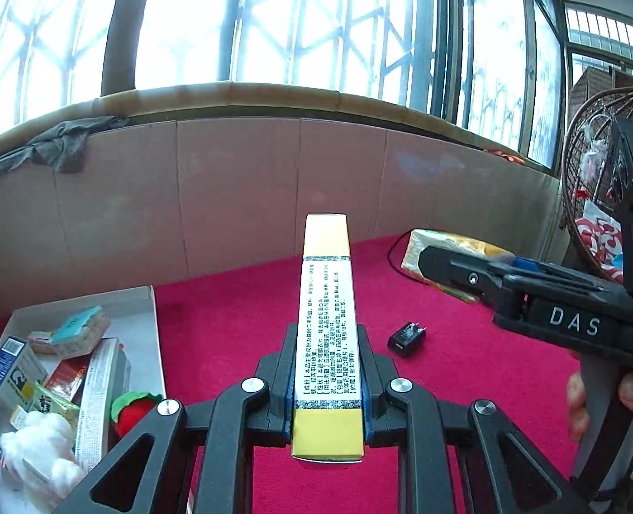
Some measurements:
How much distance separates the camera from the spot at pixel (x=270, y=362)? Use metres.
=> 0.09 m.
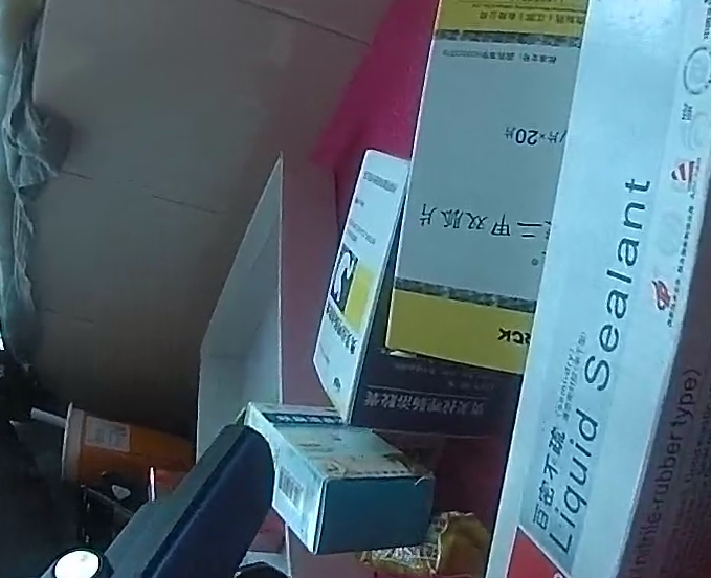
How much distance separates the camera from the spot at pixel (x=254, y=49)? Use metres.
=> 0.45 m.
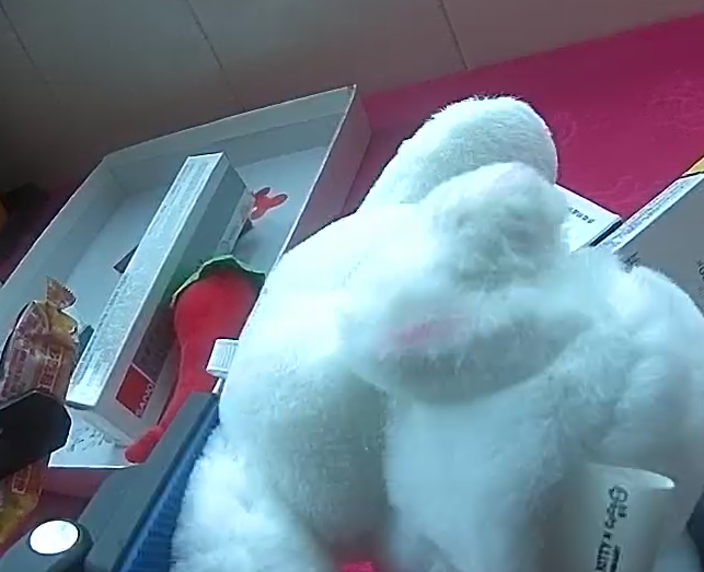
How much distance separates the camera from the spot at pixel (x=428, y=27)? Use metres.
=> 0.49 m.
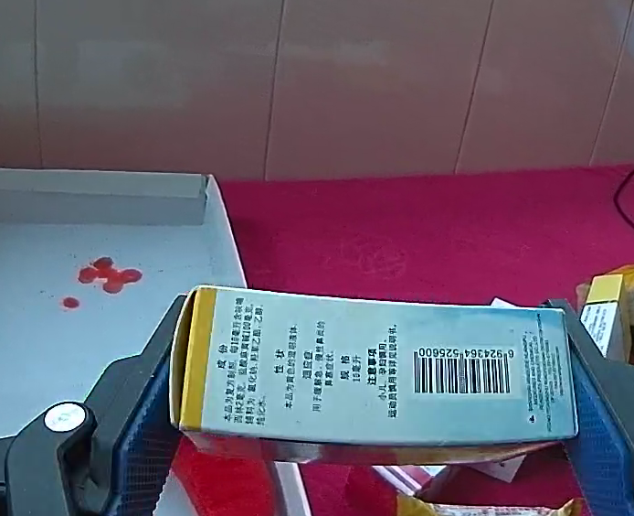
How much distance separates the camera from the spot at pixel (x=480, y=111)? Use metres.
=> 0.53 m.
